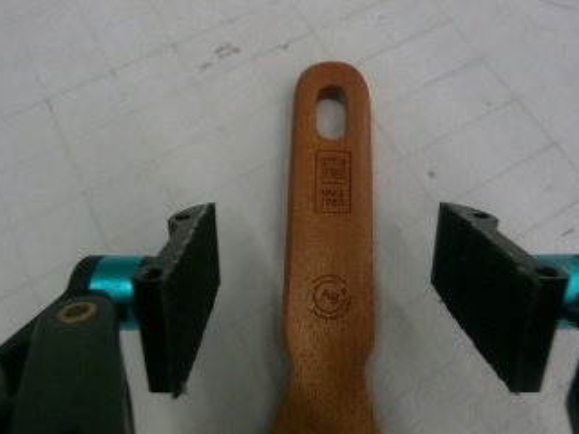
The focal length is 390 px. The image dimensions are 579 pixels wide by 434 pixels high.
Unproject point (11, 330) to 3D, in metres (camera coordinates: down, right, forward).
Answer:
(0.033, -0.080, 0.112)

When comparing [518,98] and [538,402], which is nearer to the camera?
[538,402]

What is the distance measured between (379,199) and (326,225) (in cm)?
2.3

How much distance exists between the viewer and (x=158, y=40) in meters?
0.143

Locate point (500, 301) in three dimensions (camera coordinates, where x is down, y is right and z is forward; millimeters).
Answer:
(15, 39, 72)

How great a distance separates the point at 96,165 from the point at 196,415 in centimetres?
8.3

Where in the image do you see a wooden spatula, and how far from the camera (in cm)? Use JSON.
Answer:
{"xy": [332, 225], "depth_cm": 11.2}

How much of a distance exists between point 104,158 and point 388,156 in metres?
0.094

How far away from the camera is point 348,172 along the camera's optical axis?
0.117 metres

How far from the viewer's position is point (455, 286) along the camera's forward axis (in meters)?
0.086

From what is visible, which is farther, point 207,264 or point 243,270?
point 243,270

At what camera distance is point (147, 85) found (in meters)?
0.137

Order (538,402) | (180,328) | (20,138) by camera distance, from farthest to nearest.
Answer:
(20,138) → (538,402) → (180,328)

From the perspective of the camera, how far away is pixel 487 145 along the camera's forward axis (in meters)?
0.131

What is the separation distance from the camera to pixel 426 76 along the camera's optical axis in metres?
0.139

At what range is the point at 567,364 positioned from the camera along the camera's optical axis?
0.111m

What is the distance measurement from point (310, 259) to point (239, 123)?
54 mm

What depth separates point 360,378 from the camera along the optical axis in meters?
0.100
